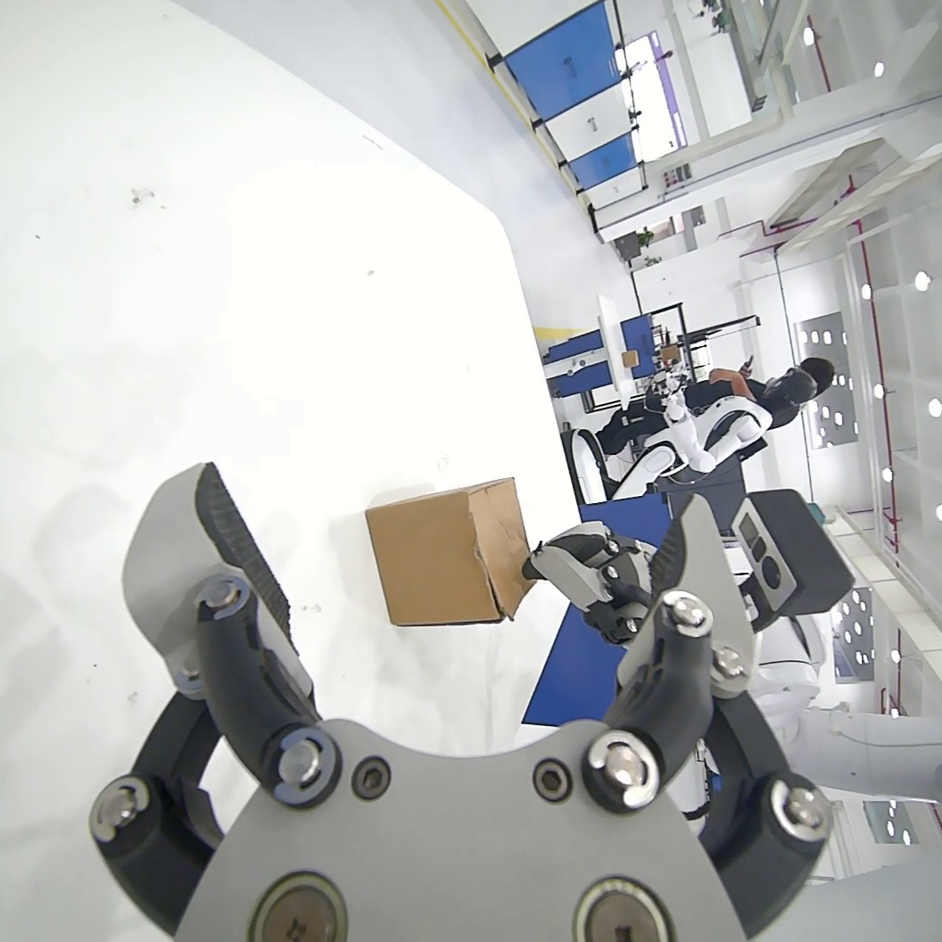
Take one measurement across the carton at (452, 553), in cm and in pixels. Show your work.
Physical size ≈ 8.5 cm
Endpoints: (439, 492), (467, 624)
Apparent size = √((467 - 439)² + (624 - 492)²) = 135 px
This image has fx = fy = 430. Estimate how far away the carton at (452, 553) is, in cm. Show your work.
Distance = focal length × physical size / apparent size = 430 × 8.5 / 135 = 27.1 cm
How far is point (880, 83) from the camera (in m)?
3.575
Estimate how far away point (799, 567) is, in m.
0.213
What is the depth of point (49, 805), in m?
0.127
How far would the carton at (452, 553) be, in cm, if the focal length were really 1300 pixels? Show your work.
Distance = focal length × physical size / apparent size = 1300 × 8.5 / 135 = 81.9 cm
